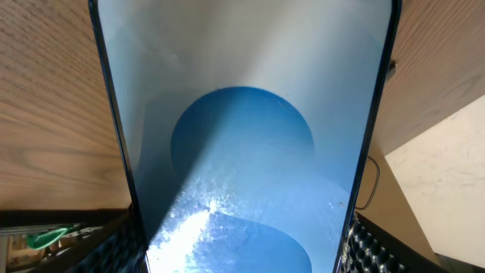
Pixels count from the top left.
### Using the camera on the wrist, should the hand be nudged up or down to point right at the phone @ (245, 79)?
To aim directly at the phone, the end effector must shift, in its own camera frame, up.

